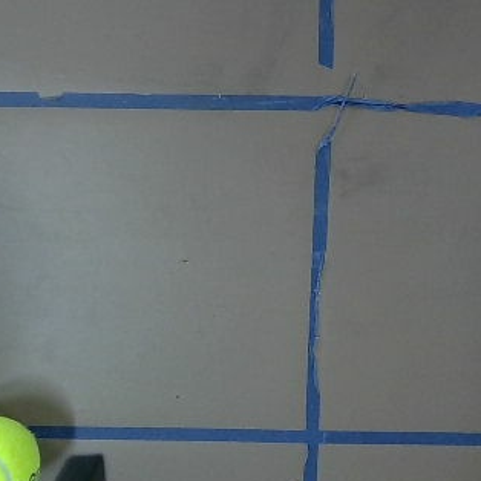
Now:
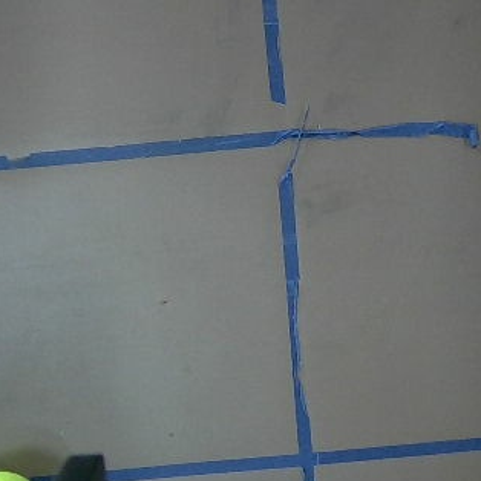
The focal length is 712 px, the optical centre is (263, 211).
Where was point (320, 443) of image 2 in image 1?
[328, 421]
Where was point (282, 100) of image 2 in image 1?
[330, 64]
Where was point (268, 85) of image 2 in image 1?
[317, 47]
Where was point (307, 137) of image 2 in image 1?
[351, 105]
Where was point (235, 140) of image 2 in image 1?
[276, 100]
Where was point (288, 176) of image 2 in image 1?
[327, 144]
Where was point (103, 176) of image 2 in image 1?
[135, 125]
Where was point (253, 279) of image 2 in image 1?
[278, 247]
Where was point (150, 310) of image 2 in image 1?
[170, 267]
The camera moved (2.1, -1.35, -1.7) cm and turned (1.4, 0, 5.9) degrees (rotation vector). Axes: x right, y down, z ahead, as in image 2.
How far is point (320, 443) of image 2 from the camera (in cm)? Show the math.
Same point in image 1: (328, 421)
Lens distortion: small
With the camera's turn undone = (328, 421) rotated by (-1.4, 0, -5.9) degrees = (351, 432)
Parallax in x = 351 − 320 = 31 px
Pixels from centre = 351 − 263 = 88 px
Depth = (focal length × move right − pixels from centre × move ahead) / parallax = (712 × 2.1 − 88 × (-1.7)) / 31 = (1495.2 − (-149.6)) / 31 = 1644.8 / 31 = 53.1 cm
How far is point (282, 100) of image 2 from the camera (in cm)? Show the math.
Same point in image 1: (330, 64)
Lens distortion: small
With the camera's turn undone = (330, 64) rotated by (-1.4, 0, -5.9) degrees = (315, 76)
Parallax in x = 315 − 282 = 33 px
Pixels from centre = 315 − 263 = 52 px
Depth = (focal length × move right − pixels from centre × move ahead) / parallax = (712 × 2.1 − 52 × (-1.7)) / 33 = (1495.2 − (-88.4)) / 33 = 1583.6 / 33 = 48.0 cm
